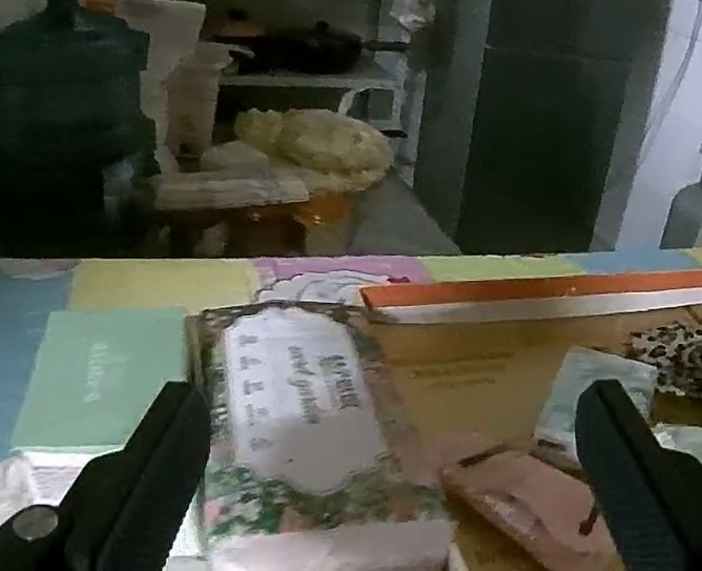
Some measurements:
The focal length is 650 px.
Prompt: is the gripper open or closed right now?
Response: the gripper is open, with its two fingers wide apart.

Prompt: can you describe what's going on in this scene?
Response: a table with a colorful patchwork-style cover holds a green box, a floral box with a white label, a pink packet and some other packaging. two dark gripper fingers reach in from the bottom of the view. behind the table is a dim, cluttered room with a pan on a shelf and a big dark water jug.

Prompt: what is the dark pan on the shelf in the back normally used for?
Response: cooking food

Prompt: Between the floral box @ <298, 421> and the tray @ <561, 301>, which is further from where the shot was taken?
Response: the tray

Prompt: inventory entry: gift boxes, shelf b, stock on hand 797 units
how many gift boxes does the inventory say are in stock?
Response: 797 units

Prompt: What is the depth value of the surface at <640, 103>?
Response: 208.2 cm

